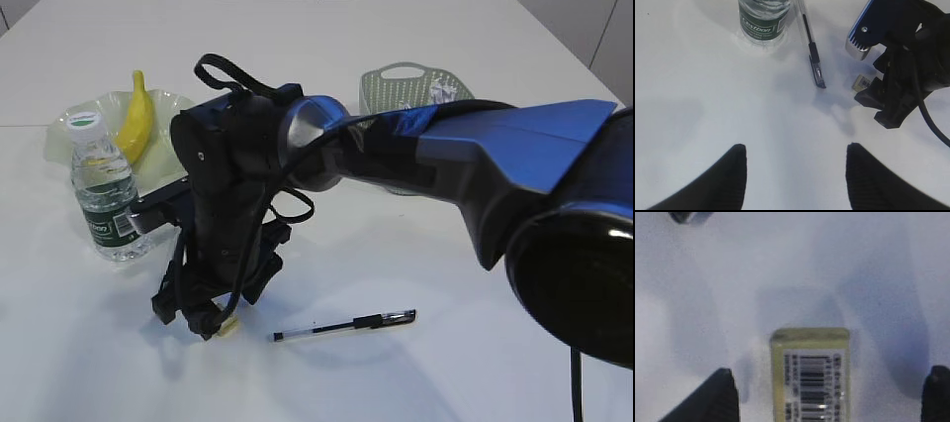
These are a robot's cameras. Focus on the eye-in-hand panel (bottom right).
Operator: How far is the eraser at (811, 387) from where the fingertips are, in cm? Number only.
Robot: 0.8
